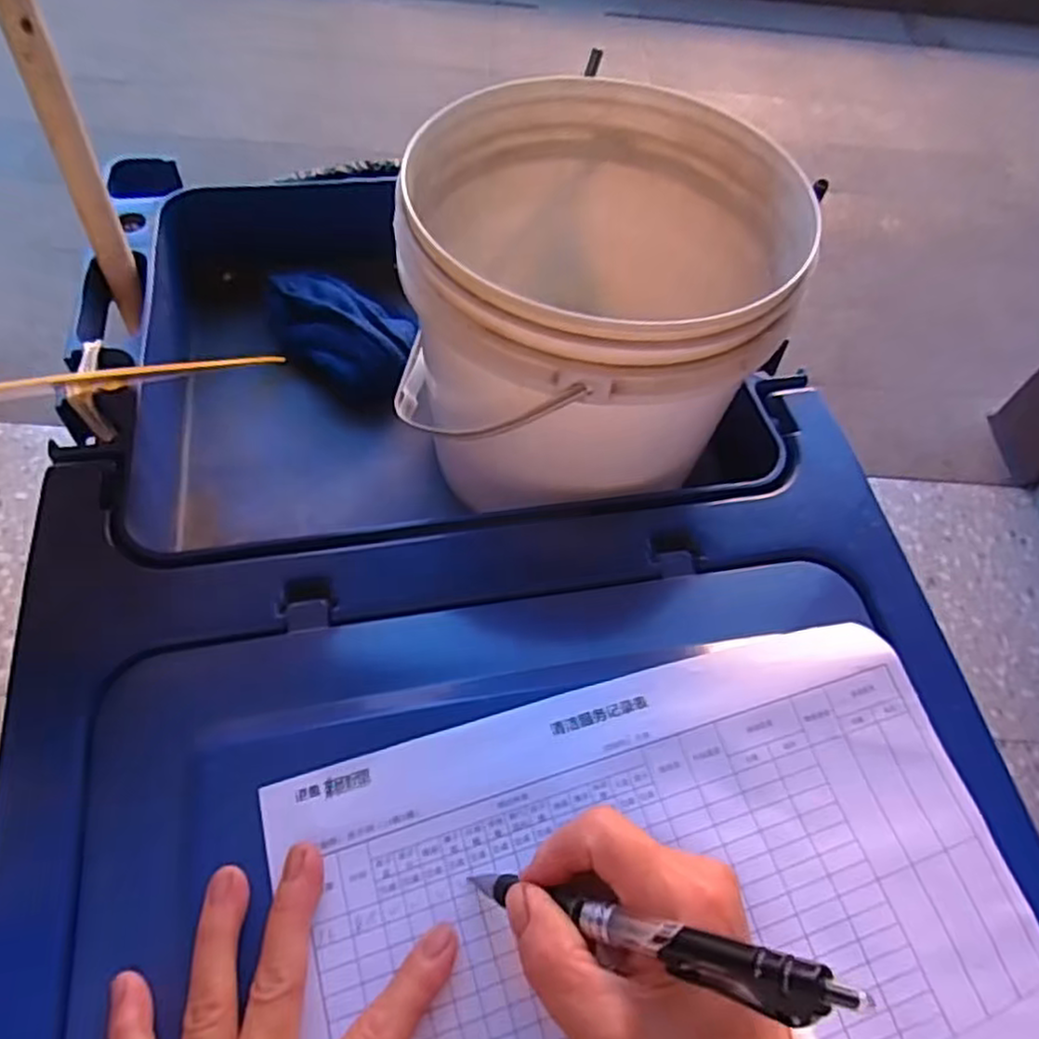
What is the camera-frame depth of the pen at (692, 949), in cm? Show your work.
Edges: (476, 876), (832, 1010)
Physical span across the line of sight ≈ 12.1 cm
Span in pixels = √((832 − 476)² + (1010 − 876)²) = 380 px
Focal length ≈ 710 px
Distance = focal length × physical span / span in pixels = 710 × 12.1 / 380 = 22.6 cm
